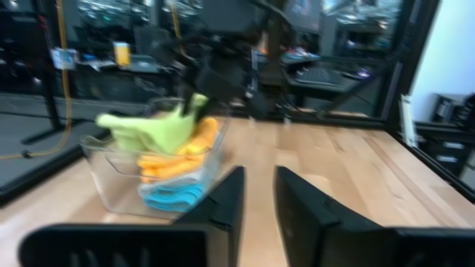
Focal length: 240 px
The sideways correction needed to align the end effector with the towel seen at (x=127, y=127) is 16.4 centimeters left.
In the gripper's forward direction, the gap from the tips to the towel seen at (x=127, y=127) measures 21.4 centimeters.
